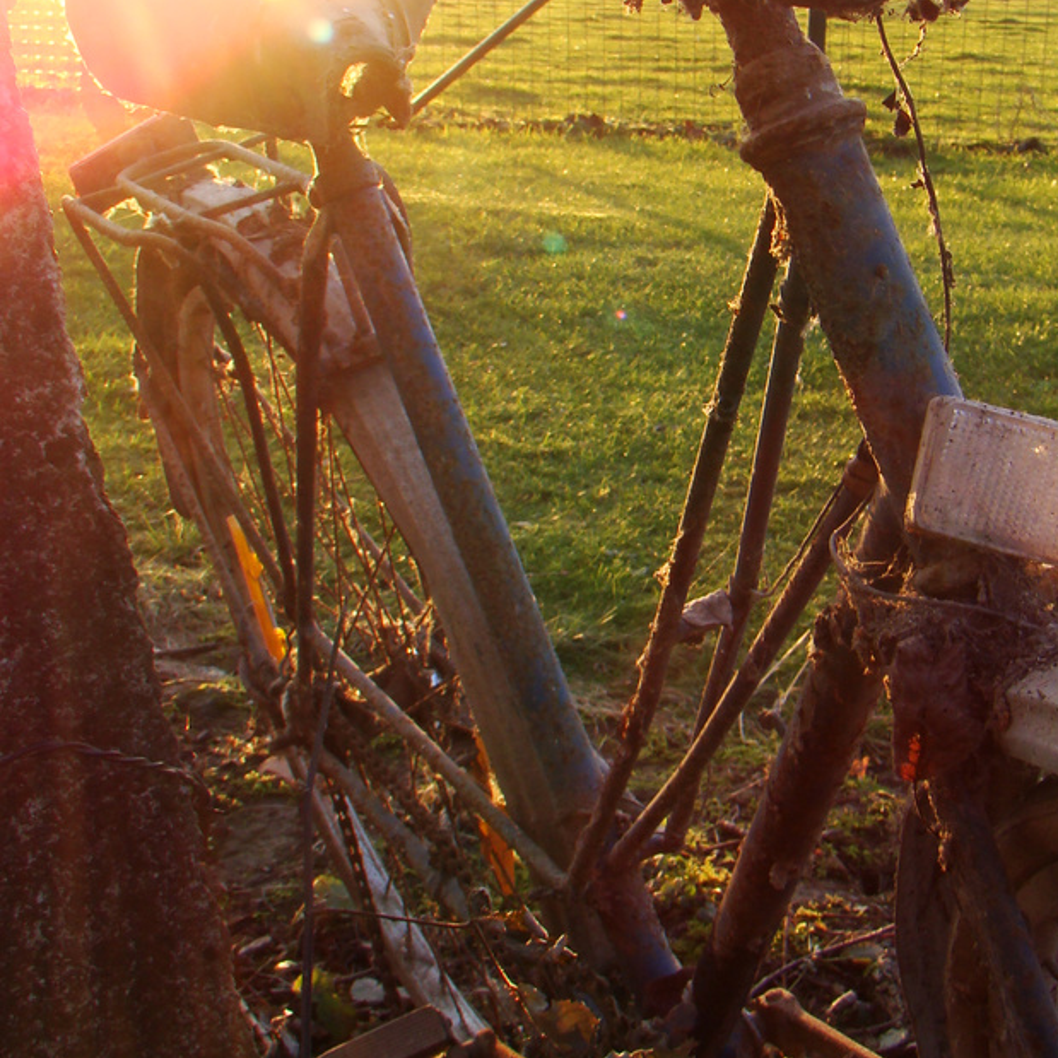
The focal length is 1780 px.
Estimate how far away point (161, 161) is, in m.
1.441
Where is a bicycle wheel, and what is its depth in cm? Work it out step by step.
Position in the image: (352, 530)
Edge pixels: (154, 253), (464, 867)
Span in pixels = √((464 - 154)² + (867 - 253)²) = 688 px
True span ≈ 56.4 cm
Depth = focal length × true span / span in pixels = 1780 × 56.4 / 688 = 145.9 cm
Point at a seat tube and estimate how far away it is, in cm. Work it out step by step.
Position in the image: (481, 534)
Edge pixels: (342, 146), (570, 855)
Span in pixels = √((570 - 342)² + (855 - 146)²) = 745 px
True span ≈ 46.5 cm
Depth = focal length × true span / span in pixels = 1780 × 46.5 / 745 = 111.1 cm
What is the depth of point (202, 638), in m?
2.043
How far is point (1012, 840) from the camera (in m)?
0.841
